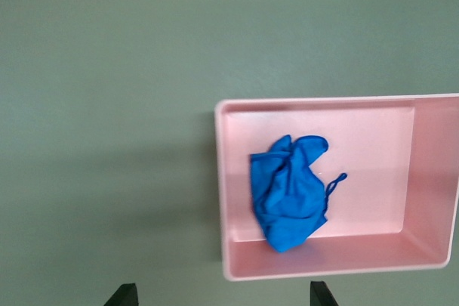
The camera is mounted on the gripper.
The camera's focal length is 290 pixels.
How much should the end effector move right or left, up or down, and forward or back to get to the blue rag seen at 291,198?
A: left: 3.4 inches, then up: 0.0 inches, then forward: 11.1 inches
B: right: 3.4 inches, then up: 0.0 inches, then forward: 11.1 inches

B

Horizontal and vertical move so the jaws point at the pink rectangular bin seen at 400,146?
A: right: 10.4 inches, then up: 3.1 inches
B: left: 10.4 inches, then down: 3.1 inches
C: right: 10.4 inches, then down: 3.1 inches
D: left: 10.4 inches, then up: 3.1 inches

A

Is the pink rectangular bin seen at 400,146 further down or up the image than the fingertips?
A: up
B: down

A

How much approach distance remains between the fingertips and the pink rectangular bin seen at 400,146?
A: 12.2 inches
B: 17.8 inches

A

